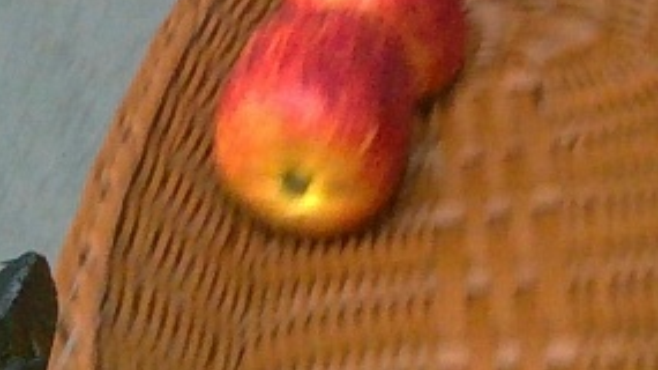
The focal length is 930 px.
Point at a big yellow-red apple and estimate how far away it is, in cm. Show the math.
Position in the image: (315, 107)
Edges: (301, 231), (326, 10)
Size in the image = √((326 − 301)² + (231 − 10)²) = 222 px
True size ≈ 7.3 cm
Distance = focal length × true size ÷ size in the image = 930 × 7.3 ÷ 222 = 30.6 cm
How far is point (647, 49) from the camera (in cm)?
37.2
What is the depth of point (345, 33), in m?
0.301
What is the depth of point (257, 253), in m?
0.314
